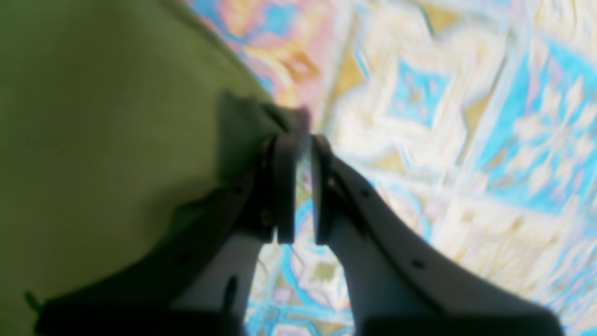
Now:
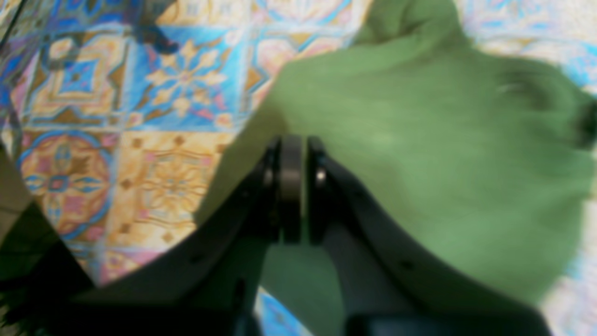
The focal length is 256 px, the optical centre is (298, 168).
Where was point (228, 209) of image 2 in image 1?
on the gripper
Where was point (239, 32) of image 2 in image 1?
out of view
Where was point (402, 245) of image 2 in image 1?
on the gripper
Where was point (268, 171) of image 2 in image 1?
on the gripper
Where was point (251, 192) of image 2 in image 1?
on the gripper
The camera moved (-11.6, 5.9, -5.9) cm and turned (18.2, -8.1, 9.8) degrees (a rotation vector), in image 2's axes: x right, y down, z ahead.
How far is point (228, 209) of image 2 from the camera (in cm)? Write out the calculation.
Same point in image 1: it moves with the camera, so can't triangulate
Depth by eye ≈ 7.6 cm
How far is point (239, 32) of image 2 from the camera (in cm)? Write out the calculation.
Same point in image 1: out of view, so can't triangulate
Depth by eye ≈ 19.8 cm
